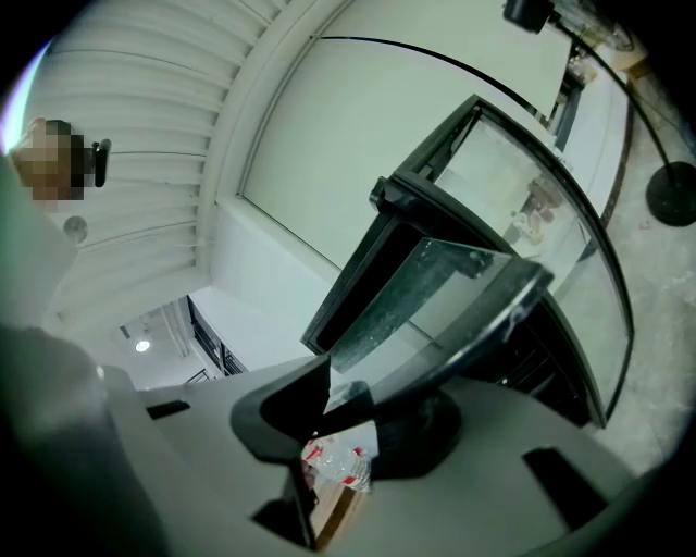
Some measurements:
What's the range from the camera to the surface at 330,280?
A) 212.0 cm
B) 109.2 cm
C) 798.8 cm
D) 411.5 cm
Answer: B
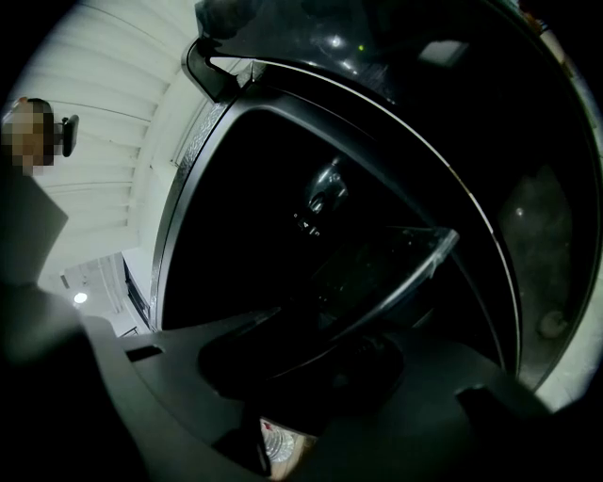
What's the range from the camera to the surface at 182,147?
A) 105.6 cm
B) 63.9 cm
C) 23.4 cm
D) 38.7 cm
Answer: A
